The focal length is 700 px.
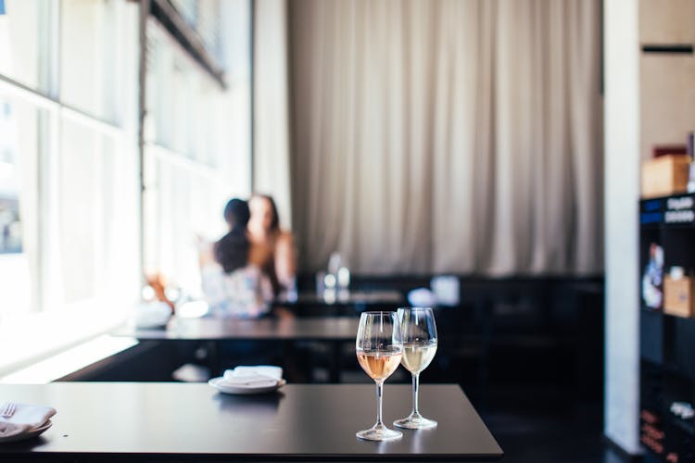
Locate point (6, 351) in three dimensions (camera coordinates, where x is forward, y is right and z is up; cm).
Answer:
(231, -112, -39)

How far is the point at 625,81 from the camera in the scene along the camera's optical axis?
12.6 feet

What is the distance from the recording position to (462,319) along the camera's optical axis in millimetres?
4746

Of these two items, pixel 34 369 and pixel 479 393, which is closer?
pixel 34 369

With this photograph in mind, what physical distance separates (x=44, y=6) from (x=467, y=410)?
7.19ft

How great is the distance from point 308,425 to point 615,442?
10.1 ft

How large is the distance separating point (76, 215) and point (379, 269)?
3671 mm

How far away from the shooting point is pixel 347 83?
6430 mm

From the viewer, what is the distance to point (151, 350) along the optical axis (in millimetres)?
2973

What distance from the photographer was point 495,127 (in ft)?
21.1

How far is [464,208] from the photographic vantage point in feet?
20.8

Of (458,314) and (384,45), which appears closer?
(458,314)

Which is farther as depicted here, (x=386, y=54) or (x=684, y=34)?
(x=386, y=54)

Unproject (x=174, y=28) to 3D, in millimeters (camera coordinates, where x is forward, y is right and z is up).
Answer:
(4090, -1003, 1181)

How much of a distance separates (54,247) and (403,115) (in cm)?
418

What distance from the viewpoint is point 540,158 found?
249 inches

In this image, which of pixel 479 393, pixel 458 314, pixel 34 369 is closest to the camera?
pixel 34 369

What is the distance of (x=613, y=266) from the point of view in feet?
13.0

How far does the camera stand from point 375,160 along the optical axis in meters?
6.41

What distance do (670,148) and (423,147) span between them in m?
3.01

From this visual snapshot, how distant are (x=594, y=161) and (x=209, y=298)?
13.2 feet

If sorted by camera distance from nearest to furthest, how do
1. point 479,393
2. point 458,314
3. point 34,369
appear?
1. point 34,369
2. point 458,314
3. point 479,393

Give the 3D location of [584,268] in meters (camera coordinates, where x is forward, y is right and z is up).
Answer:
(6.26, 2.10, -0.33)
